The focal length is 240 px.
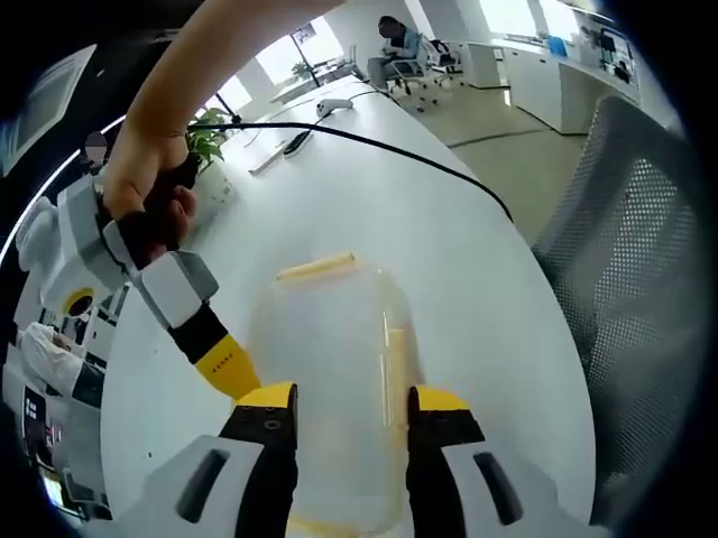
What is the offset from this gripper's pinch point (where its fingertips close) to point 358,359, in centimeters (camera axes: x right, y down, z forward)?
(0.5, 2.0, 7.2)

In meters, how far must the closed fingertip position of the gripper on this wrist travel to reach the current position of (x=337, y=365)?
0.082

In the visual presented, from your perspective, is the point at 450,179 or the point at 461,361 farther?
the point at 450,179

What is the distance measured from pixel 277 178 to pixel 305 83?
9.632 feet

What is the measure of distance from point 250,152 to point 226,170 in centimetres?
12.2

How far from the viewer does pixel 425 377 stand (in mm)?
168

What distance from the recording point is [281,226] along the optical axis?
0.350 metres

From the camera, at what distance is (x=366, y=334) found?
20.6 centimetres

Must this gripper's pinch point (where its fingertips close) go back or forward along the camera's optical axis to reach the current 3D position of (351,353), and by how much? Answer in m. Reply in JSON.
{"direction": "forward", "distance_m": 0.077}

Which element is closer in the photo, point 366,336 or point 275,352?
point 366,336

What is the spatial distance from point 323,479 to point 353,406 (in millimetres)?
75

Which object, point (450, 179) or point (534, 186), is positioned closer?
point (450, 179)

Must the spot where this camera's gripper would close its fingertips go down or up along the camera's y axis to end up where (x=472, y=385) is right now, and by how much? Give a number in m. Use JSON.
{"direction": "down", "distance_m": 0.031}

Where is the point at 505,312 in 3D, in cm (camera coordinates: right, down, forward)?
(12.5, 2.9, 16.8)

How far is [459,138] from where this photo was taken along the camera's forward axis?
5.249 feet

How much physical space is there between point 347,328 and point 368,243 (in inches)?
3.92

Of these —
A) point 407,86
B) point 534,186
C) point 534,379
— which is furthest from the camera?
point 407,86

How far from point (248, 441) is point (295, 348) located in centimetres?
16.8

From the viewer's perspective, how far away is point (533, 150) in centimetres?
125.5

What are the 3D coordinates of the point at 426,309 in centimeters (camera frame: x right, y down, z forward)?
(6.2, 2.8, 19.7)

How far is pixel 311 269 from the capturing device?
26.8 centimetres

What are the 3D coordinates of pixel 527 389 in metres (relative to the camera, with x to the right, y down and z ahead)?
(0.130, 0.085, 0.129)

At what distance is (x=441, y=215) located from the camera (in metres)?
0.246

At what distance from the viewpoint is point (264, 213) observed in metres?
0.398

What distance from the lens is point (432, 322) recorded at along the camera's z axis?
0.189m

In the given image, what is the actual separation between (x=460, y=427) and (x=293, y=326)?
201mm

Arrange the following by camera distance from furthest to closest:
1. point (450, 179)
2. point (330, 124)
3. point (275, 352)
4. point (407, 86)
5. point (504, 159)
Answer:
1. point (407, 86)
2. point (504, 159)
3. point (330, 124)
4. point (450, 179)
5. point (275, 352)
